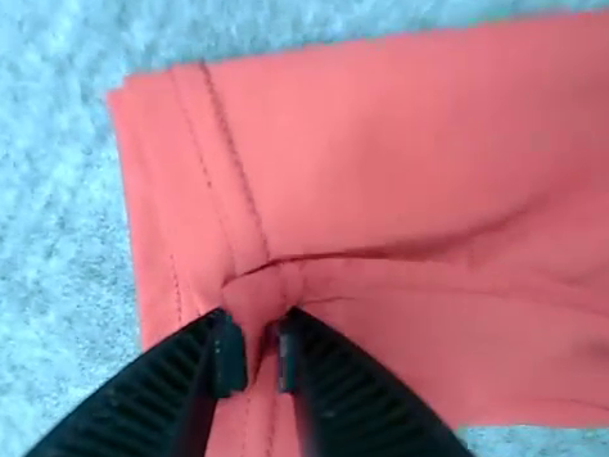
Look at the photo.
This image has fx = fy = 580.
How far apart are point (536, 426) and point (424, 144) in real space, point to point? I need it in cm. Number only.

9.8

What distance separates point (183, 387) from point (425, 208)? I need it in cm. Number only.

7.2

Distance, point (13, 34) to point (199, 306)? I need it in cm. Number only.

7.7

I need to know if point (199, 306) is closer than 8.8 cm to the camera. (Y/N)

N

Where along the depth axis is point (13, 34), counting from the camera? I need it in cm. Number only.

13.0

